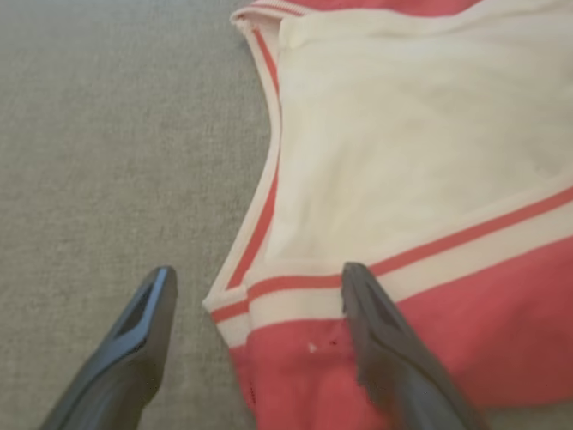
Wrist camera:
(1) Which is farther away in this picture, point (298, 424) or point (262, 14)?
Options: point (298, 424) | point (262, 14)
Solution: point (262, 14)
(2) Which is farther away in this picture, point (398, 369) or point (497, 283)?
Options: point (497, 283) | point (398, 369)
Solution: point (497, 283)
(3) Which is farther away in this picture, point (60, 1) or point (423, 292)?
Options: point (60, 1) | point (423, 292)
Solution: point (60, 1)
